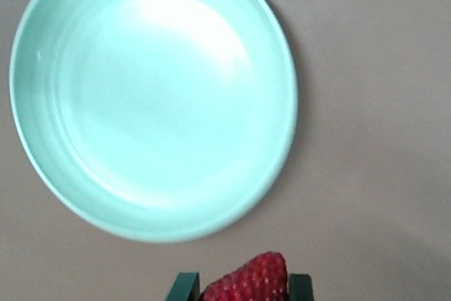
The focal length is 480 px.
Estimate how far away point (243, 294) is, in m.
0.140
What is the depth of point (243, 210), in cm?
31.9
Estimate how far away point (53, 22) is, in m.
0.324
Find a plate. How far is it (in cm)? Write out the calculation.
Location: (152, 77)
Endpoints: (10, 89), (296, 89)
Size in pixels = 296 - 10 = 286 px
Actual size ≈ 19.7 cm
Distance from the camera = focal length * actual size / size in pixels = 480 * 19.7 / 286 = 33.1 cm
